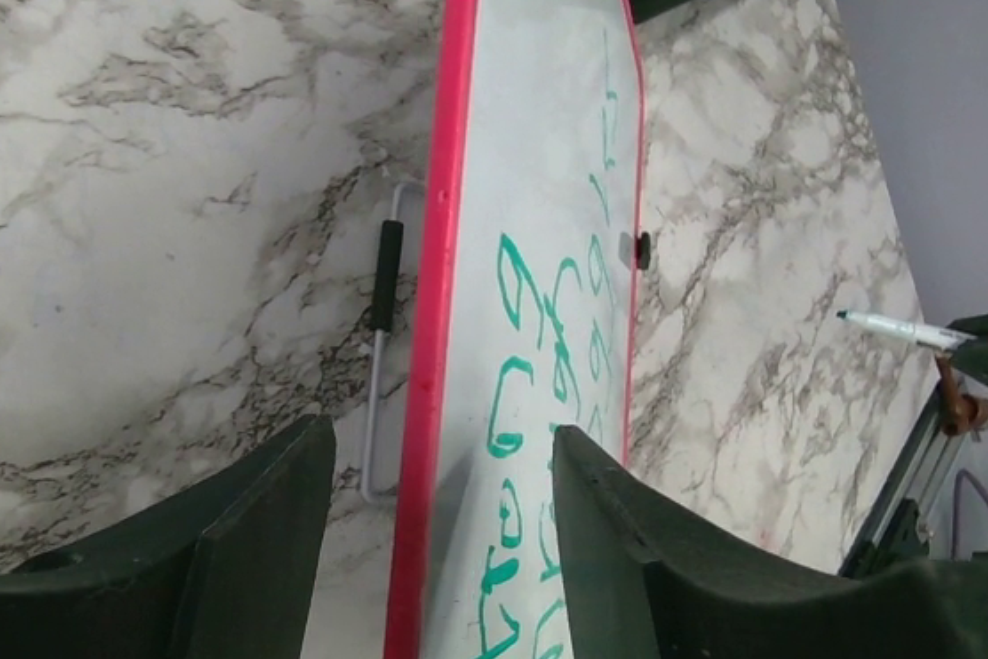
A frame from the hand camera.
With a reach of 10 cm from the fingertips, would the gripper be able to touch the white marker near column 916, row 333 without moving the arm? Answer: No.
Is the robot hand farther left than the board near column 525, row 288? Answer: Yes.
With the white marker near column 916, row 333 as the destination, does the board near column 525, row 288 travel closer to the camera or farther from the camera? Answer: Farther.
